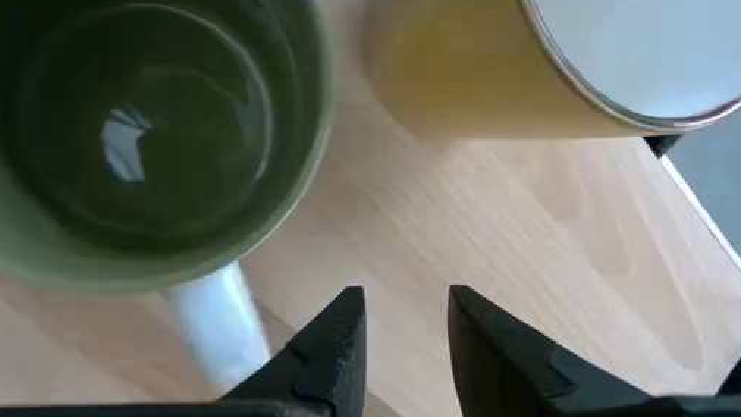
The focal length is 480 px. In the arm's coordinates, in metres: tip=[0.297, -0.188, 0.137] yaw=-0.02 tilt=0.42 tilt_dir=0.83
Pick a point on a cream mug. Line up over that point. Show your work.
Cream mug: at (592, 34)
Going straight down, the gripper lands at: (322, 258)
Gap right in the picture ~ 0.035 m
Gap up in the picture ~ 0.060 m
Picture right, in the arm's axes = (cos(yaw), sin(yaw)) = (cos(-0.02), sin(-0.02)) = (1.000, -0.020)
Picture up, in the arm's axes = (-sin(yaw), cos(yaw)) = (0.020, 1.000)
Move = gap right * picture right + gap up * picture up = 0.035 * (1.000, -0.020) + 0.060 * (0.020, 1.000) = (0.036, 0.059) m
New position = tip + move = (0.297, -0.188) + (0.036, 0.059) = (0.333, -0.129) m
Distance to move = sqrt(0.036**2 + 0.059**2) = 0.069 m
Lined up before the move (within 0.02 m)? 0.069 >= 0.02, so no
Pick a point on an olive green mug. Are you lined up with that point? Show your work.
Olive green mug: at (107, 107)
Going straight down, the gripper lands at: (322, 258)
Gap right in the picture ~ -0.083 m
Gap up in the picture ~ 0.060 m
Picture right, in the arm's axes = (cos(yaw), sin(yaw)) = (cos(-0.02), sin(-0.02)) = (1.000, -0.020)
Picture up, in the arm's axes = (-sin(yaw), cos(yaw)) = (0.020, 1.000)
Move = gap right * picture right + gap up * picture up = -0.083 * (1.000, -0.020) + 0.060 * (0.020, 1.000) = (-0.082, 0.062) m
New position = tip + move = (0.297, -0.188) + (-0.082, 0.062) = (0.215, -0.126) m
Distance to move = sqrt((-0.082)**2 + 0.062**2) = 0.103 m
Lined up (within 0.02 m)? 0.103 >= 0.02, so no
